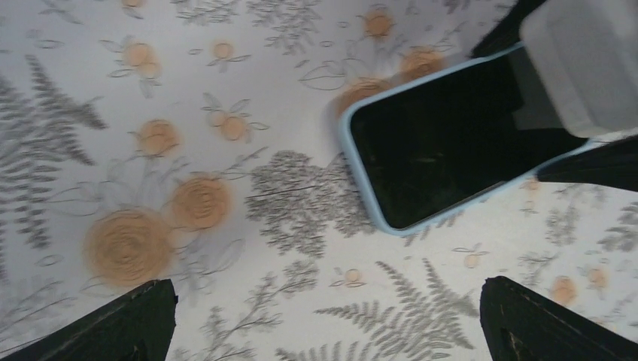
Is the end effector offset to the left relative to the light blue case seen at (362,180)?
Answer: yes
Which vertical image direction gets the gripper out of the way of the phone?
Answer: down
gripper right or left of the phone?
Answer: left
